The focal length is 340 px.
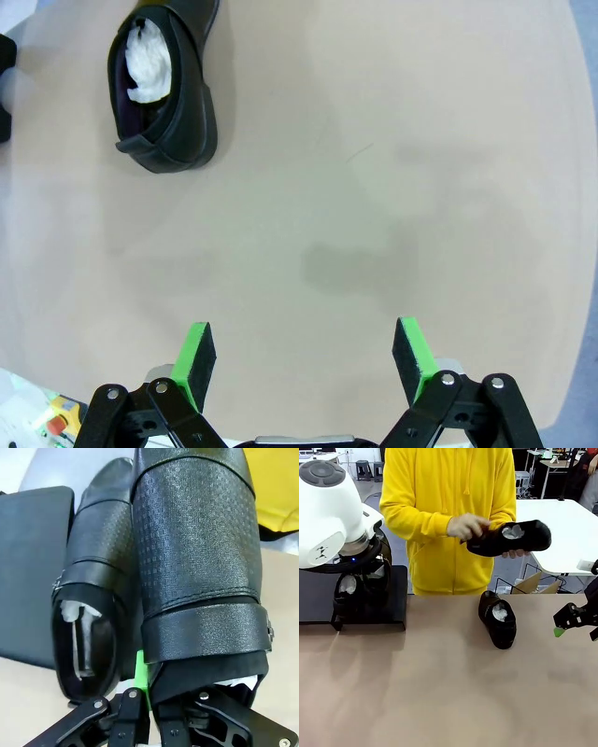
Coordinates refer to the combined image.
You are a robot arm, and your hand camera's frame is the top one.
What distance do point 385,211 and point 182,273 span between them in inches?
7.93

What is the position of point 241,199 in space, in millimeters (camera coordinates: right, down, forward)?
(-52, -28, 302)

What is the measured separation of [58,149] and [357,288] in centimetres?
37.6

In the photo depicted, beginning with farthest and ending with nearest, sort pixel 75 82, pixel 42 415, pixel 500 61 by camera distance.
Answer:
1. pixel 42 415
2. pixel 75 82
3. pixel 500 61

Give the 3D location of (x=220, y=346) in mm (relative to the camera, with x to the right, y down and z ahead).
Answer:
(-81, 117, 326)

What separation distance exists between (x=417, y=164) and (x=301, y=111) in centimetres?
11.0

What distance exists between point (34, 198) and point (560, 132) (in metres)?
0.606

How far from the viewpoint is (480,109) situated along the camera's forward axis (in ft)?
0.843

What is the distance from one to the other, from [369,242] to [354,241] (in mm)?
13

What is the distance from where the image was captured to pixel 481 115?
0.258 meters

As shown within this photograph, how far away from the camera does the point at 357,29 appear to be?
0.265 meters

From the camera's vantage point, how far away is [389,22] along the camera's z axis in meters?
0.259

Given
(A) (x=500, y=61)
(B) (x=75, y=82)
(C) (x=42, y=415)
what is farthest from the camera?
(C) (x=42, y=415)

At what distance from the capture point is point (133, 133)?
241 mm

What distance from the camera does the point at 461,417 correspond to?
3.26 inches

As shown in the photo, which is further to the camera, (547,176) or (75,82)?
(75,82)

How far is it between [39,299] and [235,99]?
0.379 meters

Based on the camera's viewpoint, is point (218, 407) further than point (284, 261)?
Yes

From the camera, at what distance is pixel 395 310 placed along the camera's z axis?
0.293m

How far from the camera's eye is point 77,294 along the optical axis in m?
0.351

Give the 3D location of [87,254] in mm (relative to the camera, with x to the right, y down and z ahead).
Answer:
(-244, 28, 340)

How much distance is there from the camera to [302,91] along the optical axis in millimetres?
280

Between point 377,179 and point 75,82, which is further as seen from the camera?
point 75,82
